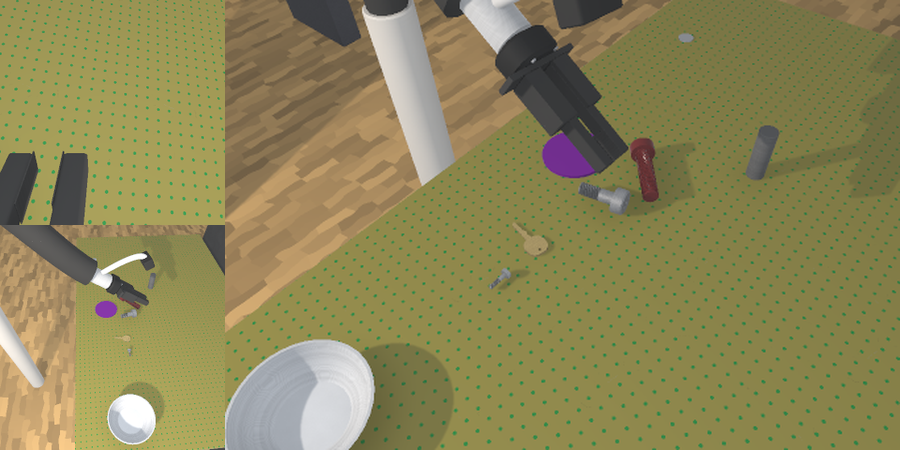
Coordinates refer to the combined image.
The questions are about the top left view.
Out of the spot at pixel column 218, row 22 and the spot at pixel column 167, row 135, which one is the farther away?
The spot at pixel column 218, row 22.
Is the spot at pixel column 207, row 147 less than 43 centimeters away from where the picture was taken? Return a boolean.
True
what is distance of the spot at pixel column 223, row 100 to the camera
32.9 centimeters.
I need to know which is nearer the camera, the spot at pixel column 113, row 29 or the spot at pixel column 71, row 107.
The spot at pixel column 71, row 107.
